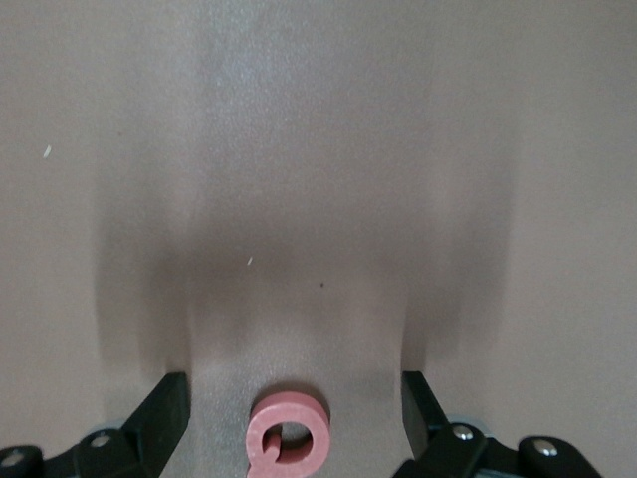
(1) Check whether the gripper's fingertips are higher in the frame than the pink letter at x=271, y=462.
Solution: Yes.
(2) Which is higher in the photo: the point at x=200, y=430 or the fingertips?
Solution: In the photo, the fingertips appear higher than the point at x=200, y=430.
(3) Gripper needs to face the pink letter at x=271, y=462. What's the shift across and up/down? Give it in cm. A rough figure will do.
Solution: 1 centimetre left, 2 centimetres down.
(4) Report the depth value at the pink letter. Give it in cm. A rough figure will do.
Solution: Approx. 14 centimetres.
